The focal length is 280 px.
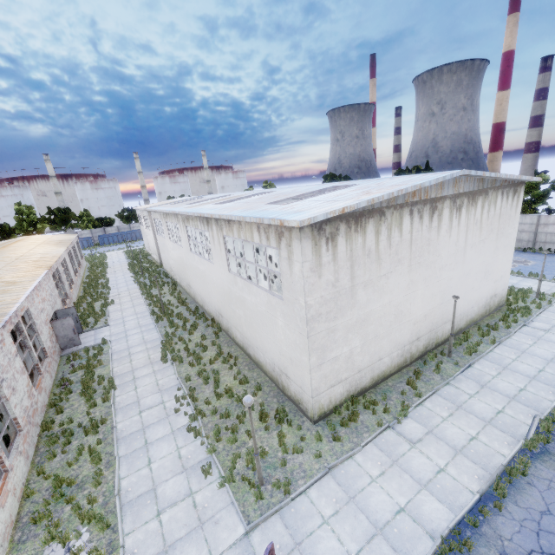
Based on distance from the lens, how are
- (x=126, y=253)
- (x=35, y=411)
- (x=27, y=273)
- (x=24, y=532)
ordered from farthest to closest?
(x=126, y=253)
(x=27, y=273)
(x=35, y=411)
(x=24, y=532)

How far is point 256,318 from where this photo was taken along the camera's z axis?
13477mm

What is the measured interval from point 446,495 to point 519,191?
16701 mm

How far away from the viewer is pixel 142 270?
36.8m

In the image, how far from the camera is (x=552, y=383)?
11844 mm

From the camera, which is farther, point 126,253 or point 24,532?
point 126,253

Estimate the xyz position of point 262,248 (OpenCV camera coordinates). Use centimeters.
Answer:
(-216, -413, 3941)

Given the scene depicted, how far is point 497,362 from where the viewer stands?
13.5 meters

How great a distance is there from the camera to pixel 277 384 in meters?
13.2

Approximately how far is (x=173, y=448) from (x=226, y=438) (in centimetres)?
210

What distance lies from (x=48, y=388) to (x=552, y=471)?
2130 centimetres

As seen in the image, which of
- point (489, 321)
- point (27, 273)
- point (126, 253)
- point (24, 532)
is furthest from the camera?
point (126, 253)

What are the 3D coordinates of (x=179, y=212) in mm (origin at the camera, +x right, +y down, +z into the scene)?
(-7020, -4649, 19969)

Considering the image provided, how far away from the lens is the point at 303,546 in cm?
735

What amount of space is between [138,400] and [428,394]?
43.6 feet

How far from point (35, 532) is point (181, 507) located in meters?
4.33

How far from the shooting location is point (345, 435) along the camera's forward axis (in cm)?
1042

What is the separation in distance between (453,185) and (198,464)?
15.5 m

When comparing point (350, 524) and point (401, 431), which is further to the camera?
point (401, 431)

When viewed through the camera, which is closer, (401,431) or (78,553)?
(78,553)

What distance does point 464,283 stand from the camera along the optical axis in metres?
15.0

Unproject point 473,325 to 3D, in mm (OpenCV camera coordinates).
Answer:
(11889, 2913, 16797)

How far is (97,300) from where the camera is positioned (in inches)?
1093
